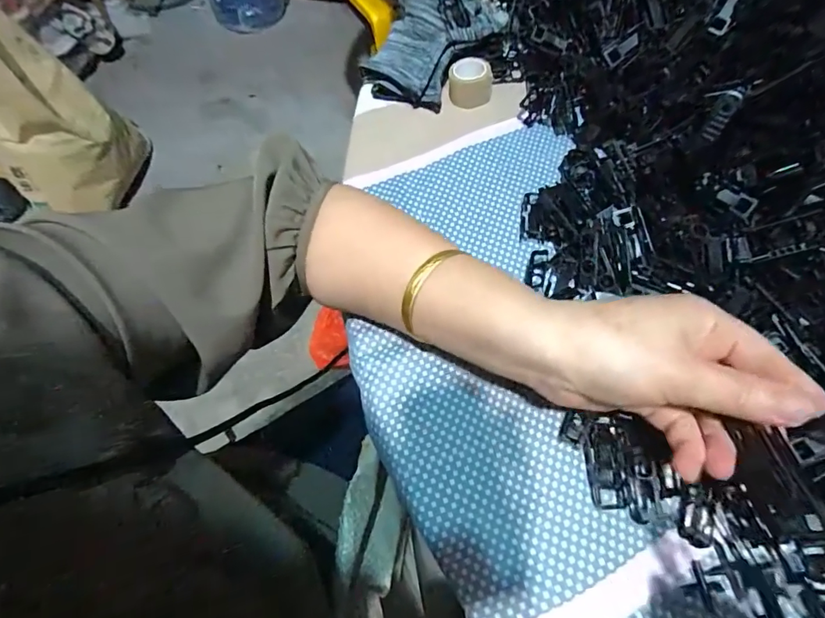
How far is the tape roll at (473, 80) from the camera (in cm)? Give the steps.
Edges: (470, 57), (470, 109)
Actual size ≈ 4.6 cm
Size in the image = 109 − 57 = 52 px
Focal length ≈ 460 px
Distance from the camera = focal length × actual size ÷ size in the image = 460 × 4.6 ÷ 52 = 40.7 cm
